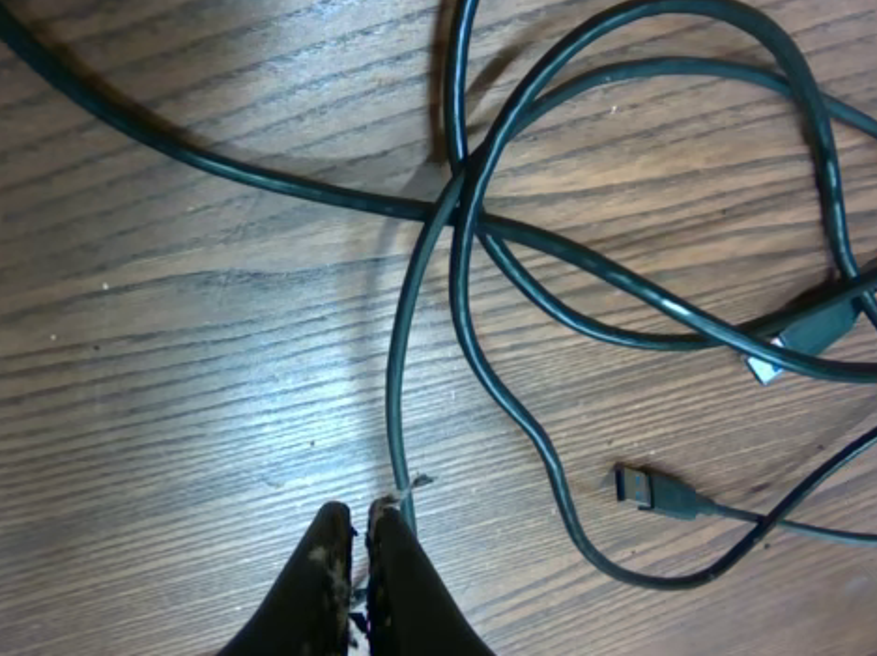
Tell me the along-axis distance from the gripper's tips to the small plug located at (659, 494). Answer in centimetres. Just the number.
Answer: 10.6
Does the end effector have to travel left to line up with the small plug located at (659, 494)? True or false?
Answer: false
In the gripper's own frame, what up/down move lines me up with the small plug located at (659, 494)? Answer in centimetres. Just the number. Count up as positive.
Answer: -8.8
